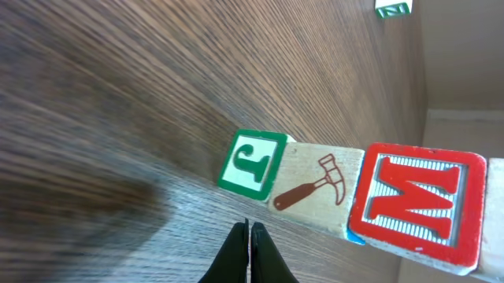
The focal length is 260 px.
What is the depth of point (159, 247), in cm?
9.7
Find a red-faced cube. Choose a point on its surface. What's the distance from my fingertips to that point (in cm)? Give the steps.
Where the fingertips would meet: pixel (249, 234), depth ≈ 9.5 cm
Red-faced cube: pixel (417, 215), depth ≈ 6.9 cm
Ahead = object depth - fingertip depth = 6.9 - 9.5 = -2.6 cm
Right of the fingertips ≈ 4.6 cm
Down from the fingertips ≈ -1.4 cm
Total distance = √(ahead² + right² + down²) = √((-2.6)² + 4.6² + (-1.4)²) = 5.5 cm
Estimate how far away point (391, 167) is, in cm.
7.8
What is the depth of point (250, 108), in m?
0.130
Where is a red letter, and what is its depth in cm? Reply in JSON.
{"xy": [399, 176], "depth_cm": 7.6}
